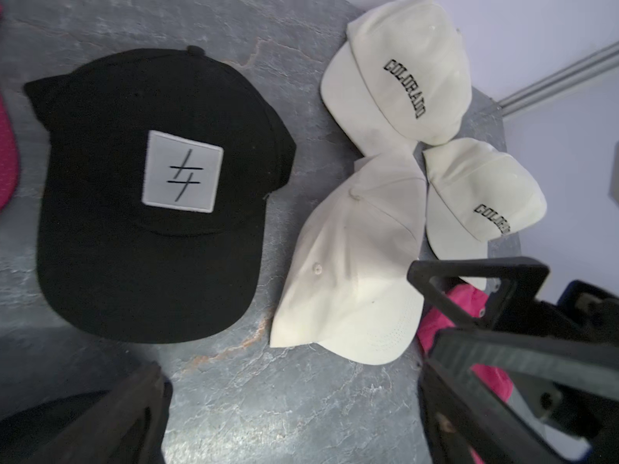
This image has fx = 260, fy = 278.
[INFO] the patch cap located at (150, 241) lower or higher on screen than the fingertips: higher
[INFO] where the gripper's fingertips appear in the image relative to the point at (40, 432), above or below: above
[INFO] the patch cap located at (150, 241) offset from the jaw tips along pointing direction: 119mm
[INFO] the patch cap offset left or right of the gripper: left: 106mm
